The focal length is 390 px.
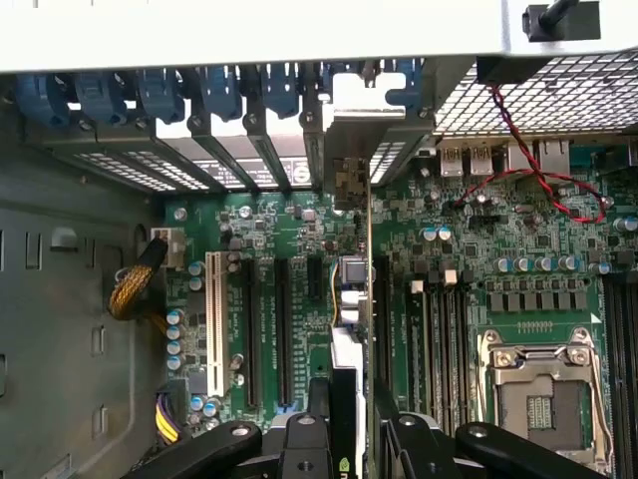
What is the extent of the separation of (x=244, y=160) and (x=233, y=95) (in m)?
0.054

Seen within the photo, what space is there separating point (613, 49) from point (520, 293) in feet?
0.558

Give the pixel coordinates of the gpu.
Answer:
(350, 299)

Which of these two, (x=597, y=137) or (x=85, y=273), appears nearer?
(x=85, y=273)

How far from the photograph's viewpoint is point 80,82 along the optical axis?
12.5 cm

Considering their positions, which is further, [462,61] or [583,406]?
[583,406]

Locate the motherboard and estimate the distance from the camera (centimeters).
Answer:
[469, 229], 24.6 centimeters

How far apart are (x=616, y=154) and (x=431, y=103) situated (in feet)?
0.546

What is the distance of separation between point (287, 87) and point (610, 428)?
10.79 inches

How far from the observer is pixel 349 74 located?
0.124 m

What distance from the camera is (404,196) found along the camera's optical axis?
24.9cm

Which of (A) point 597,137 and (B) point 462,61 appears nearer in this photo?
(B) point 462,61

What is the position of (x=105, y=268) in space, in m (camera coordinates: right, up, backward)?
(-0.107, -0.012, -0.196)

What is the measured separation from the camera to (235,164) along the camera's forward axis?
0.186 m

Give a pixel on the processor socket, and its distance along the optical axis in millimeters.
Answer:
(537, 398), 239 millimeters

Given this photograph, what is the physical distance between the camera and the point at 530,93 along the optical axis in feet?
0.525

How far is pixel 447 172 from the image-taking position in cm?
23.2

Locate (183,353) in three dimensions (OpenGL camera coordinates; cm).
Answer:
(-8.4, -6.8, -24.3)

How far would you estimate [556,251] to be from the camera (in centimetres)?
24.5

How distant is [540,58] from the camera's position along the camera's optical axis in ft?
0.335
